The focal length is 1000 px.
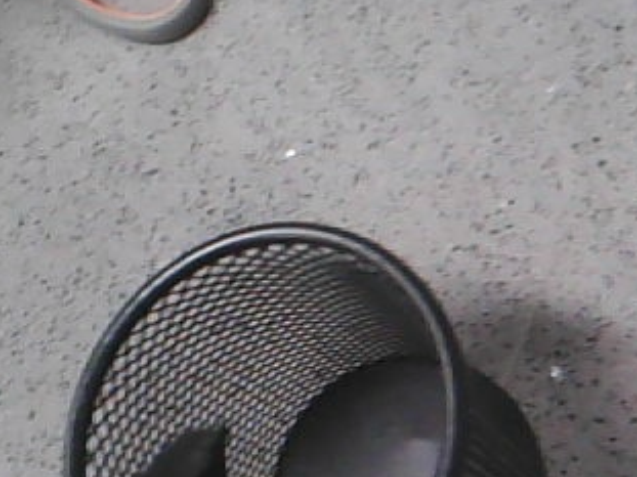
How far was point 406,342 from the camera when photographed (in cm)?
28.7

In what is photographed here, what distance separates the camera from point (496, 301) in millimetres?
302

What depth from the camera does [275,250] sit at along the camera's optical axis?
23.0cm

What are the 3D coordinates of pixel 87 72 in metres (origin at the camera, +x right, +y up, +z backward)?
(-0.090, 0.065, -0.408)

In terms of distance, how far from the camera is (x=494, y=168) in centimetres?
32.0

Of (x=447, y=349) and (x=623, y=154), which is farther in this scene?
(x=623, y=154)

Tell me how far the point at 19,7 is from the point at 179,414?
0.804 feet

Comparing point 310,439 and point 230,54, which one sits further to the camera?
point 230,54

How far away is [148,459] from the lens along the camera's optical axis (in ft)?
0.81

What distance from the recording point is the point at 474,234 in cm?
31.4

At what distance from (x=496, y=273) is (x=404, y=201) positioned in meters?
0.04

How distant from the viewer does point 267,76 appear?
373mm

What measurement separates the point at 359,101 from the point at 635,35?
0.319 ft

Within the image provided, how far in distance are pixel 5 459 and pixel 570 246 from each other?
19.7 cm

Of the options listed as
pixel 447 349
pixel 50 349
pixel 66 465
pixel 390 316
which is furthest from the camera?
pixel 50 349

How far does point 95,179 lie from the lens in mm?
383

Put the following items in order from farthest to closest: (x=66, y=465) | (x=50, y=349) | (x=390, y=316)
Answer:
1. (x=50, y=349)
2. (x=390, y=316)
3. (x=66, y=465)

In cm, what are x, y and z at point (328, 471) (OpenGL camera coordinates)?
(0.3, -6.8, -29.4)

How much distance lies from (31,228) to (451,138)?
16.0 centimetres

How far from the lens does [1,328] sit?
371mm

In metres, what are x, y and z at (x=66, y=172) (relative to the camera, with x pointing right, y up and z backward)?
(-0.093, 0.025, -0.390)

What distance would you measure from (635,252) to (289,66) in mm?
148

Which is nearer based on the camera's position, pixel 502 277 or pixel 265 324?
pixel 265 324
